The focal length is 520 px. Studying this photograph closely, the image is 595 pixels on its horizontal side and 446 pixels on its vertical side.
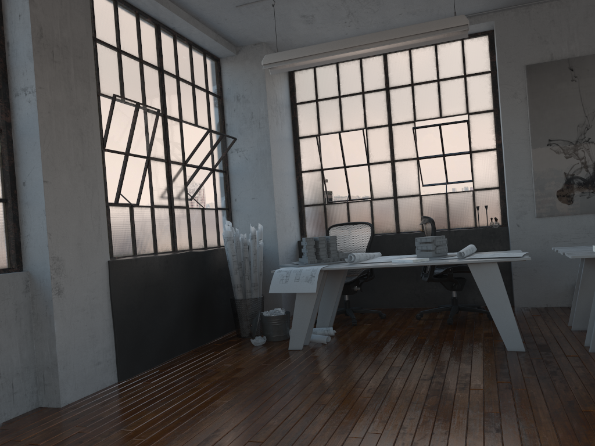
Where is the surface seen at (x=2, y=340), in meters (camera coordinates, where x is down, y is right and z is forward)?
(0.62, -1.80, 3.13)

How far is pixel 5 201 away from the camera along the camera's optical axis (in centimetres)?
330

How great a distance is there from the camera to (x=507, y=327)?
385 centimetres

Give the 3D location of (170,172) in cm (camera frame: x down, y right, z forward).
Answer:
(-64, -124, 505)

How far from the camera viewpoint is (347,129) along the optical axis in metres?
6.58

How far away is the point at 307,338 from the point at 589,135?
143 inches

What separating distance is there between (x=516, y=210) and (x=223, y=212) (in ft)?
10.9

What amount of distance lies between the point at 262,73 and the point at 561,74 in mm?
3260

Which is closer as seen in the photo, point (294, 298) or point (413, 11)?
point (413, 11)

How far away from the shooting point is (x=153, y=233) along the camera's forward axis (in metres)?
4.77

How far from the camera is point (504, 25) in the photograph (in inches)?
221

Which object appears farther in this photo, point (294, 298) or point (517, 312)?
point (294, 298)

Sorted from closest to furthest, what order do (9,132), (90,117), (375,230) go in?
(9,132) < (90,117) < (375,230)

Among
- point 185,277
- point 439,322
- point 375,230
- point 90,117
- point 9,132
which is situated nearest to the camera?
point 9,132

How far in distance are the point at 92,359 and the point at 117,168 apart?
1.68m

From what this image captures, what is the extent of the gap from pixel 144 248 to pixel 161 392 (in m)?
1.57

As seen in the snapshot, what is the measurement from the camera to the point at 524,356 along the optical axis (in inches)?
145

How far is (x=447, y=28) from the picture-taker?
14.2 ft

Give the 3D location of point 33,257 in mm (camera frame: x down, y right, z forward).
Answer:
(131, -1703, 3329)

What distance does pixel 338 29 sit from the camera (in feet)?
19.1

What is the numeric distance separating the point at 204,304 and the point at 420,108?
3.50m

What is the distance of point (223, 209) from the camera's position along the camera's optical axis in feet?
20.0

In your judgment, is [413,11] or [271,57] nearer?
[271,57]
